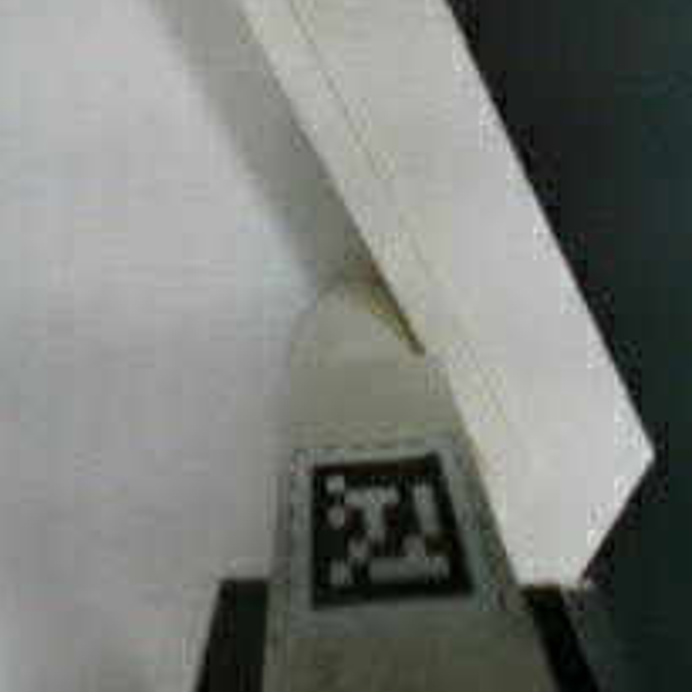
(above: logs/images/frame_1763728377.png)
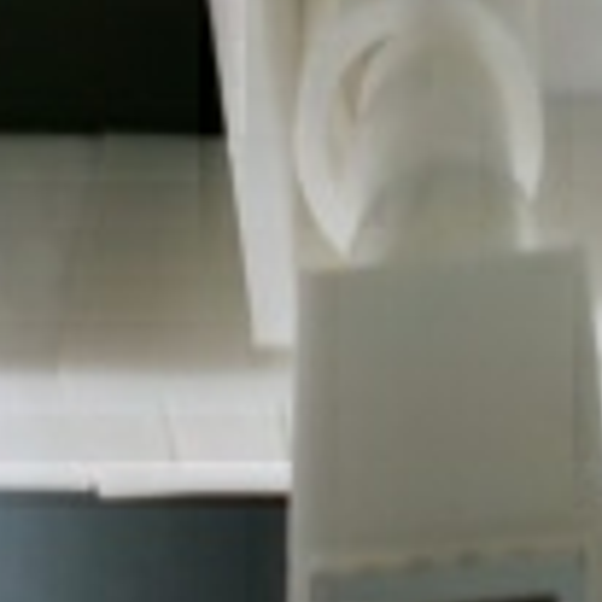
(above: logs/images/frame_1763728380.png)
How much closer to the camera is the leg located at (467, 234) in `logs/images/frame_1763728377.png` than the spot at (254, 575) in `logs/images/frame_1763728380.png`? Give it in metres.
0.134 meters.

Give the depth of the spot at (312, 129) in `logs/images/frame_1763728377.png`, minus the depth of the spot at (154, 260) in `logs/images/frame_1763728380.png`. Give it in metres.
-0.060 meters.

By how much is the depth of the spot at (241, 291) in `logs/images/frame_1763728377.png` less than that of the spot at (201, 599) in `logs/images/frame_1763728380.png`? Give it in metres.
0.117 meters.

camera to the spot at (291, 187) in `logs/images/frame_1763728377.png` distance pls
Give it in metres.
0.126 meters.

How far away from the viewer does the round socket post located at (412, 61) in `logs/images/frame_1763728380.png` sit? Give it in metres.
0.105 meters.

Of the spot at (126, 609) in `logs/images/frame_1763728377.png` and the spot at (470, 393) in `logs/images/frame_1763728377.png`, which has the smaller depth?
The spot at (470, 393) in `logs/images/frame_1763728377.png`.

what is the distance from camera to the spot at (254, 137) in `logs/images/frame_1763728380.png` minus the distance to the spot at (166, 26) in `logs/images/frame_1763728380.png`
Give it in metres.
-0.031 meters.

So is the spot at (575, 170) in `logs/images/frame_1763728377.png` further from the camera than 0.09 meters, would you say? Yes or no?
Yes.

